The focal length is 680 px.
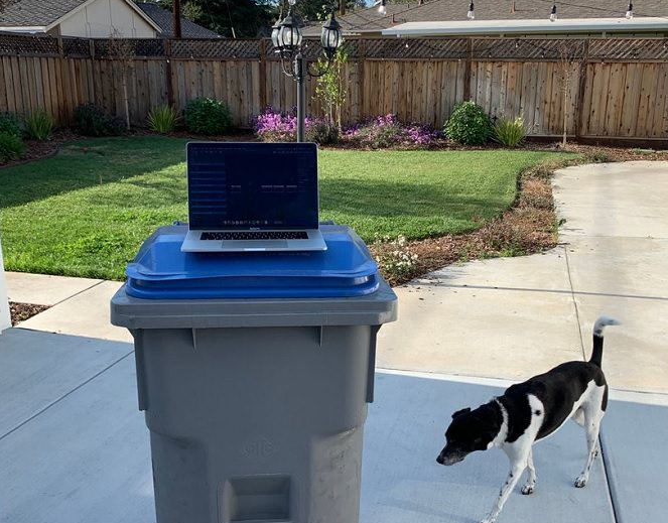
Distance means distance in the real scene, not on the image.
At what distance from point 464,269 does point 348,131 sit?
32.6 ft

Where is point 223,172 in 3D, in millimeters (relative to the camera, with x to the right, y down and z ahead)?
(-366, -292, 2262)

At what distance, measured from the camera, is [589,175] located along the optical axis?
11594 mm

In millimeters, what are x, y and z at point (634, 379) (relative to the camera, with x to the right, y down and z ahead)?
(1820, 715, 4138)

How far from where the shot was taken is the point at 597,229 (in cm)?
785

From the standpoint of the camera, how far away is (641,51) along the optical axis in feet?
48.4

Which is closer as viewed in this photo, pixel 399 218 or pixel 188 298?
pixel 188 298

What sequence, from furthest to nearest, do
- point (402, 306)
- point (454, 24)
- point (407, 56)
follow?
point (454, 24), point (407, 56), point (402, 306)

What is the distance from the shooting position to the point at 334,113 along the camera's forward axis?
16.1 metres

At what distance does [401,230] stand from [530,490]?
4635 mm

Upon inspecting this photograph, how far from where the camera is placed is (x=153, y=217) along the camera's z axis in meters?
8.00

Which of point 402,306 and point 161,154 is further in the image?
point 161,154

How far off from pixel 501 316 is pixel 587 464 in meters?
2.20

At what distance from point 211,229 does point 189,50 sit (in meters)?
15.8

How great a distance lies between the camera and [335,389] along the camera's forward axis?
6.65 ft

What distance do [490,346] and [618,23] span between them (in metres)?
16.2

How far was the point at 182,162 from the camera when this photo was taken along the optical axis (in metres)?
12.3

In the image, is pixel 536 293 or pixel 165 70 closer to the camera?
pixel 536 293

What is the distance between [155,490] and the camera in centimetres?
212

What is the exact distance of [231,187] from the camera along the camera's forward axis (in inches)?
89.8

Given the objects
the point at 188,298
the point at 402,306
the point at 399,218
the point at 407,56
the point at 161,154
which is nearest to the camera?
the point at 188,298

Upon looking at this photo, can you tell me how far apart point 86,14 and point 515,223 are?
21.3 meters

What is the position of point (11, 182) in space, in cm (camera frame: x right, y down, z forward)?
(-474, -116, 1008)
